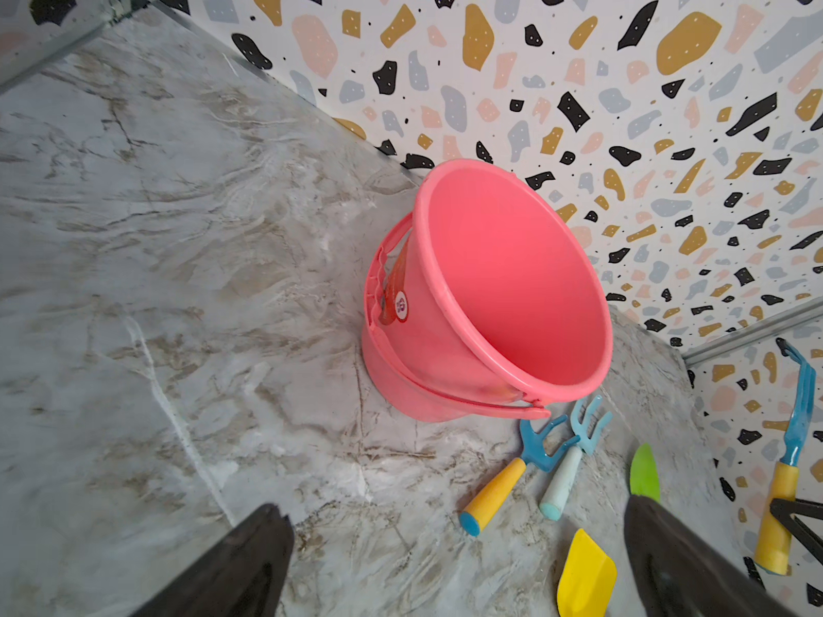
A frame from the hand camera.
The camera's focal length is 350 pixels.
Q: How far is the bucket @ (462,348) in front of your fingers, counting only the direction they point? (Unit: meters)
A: 0.135 m.
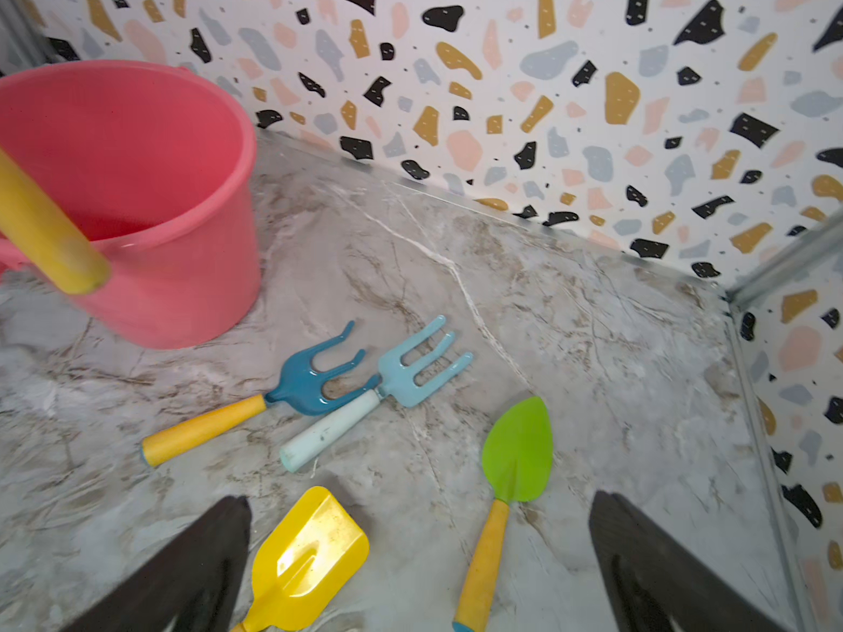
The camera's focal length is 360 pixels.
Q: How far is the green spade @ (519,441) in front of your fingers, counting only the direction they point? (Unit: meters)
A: 0.223 m.
